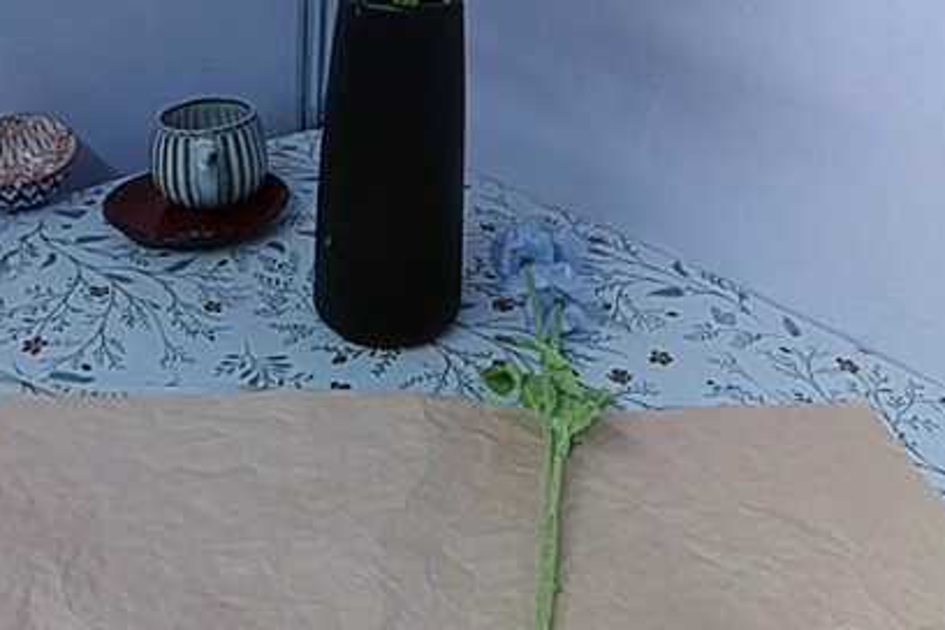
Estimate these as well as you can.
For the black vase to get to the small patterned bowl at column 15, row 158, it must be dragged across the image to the left.
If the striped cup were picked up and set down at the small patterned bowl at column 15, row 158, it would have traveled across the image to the left.
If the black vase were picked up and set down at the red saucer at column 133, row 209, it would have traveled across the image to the left.
